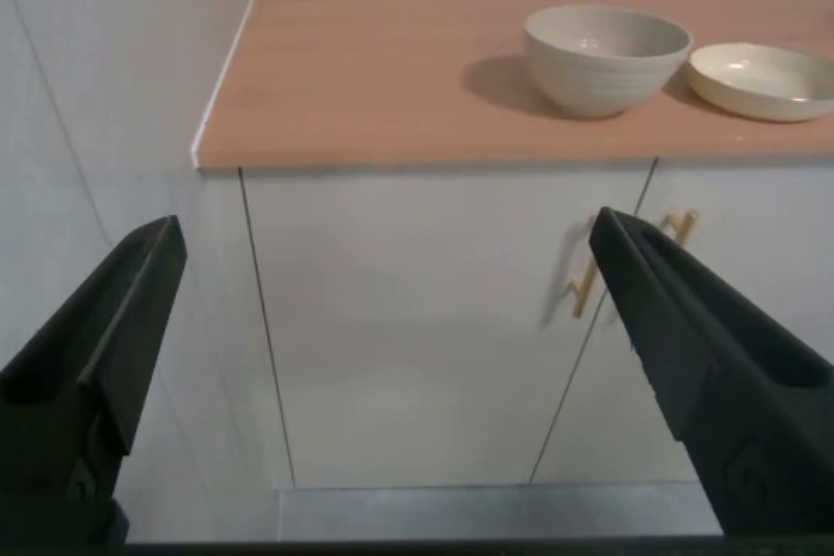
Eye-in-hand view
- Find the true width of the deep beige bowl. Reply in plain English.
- It measures about 131 millimetres.
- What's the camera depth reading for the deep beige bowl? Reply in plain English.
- Its depth is about 449 millimetres.
